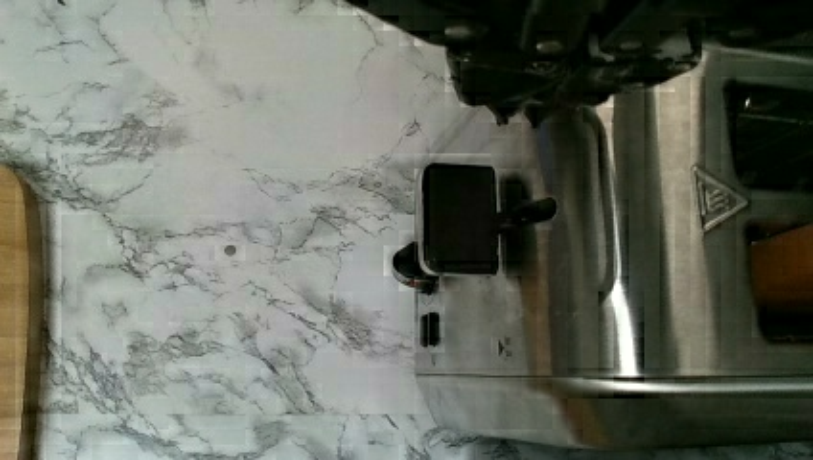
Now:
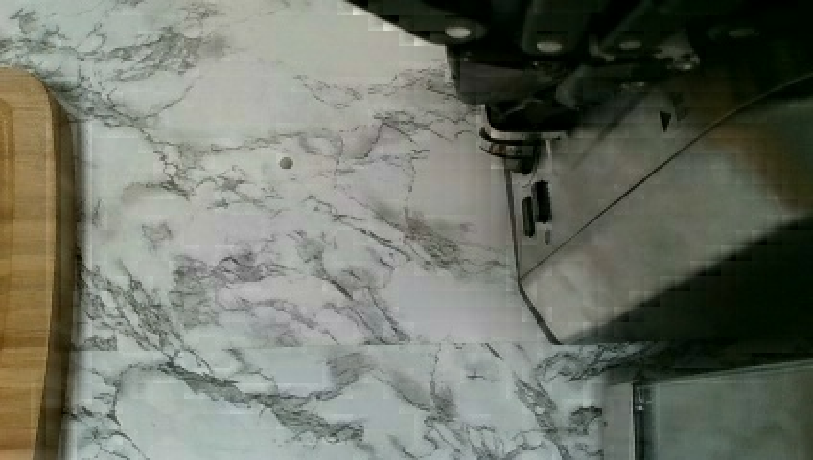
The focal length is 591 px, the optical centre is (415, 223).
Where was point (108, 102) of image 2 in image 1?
[74, 185]
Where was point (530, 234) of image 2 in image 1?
[424, 345]
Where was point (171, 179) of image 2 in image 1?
[128, 261]
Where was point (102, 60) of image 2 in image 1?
[69, 143]
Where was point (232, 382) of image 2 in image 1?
[175, 442]
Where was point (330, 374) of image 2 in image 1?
[256, 438]
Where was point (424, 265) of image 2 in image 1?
[342, 346]
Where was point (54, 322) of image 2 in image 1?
[25, 395]
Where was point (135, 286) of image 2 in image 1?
[94, 358]
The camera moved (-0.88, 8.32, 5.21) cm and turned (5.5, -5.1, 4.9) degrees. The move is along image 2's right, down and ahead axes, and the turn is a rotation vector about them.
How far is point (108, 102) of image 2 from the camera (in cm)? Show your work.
In image 1: (74, 185)
Lens distortion: small
Corrected for the turn = (74, 185) rotated by (-5.5, 5.1, -4.9) degrees = (141, 268)
Parallax in y = 268 - 102 = 166 px
Pixels from centre = 268 - 223 = 45 px
Depth = (focal length * move down - pixels from centre * move ahead) / parallax = (591 * 8.32 - 45 * 5.21) / 166 = (4917.12 - 234.45) / 166 = 4682.67 / 166 = 28.2 cm
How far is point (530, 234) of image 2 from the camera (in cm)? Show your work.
In image 1: (424, 345)
Lens distortion: small
Corrected for the turn = (424, 345) rotated by (-5.5, 5.1, -4.9) degrees = (491, 403)
Parallax in y = 403 - 234 = 169 px
Pixels from centre = 403 - 223 = 180 px
Depth = (focal length * move down - pixels from centre * move ahead) / parallax = (591 * 8.32 - 180 * 5.21) / 169 = (4917.12 - 937.8) / 169 = 3979.32 / 169 = 23.5 cm
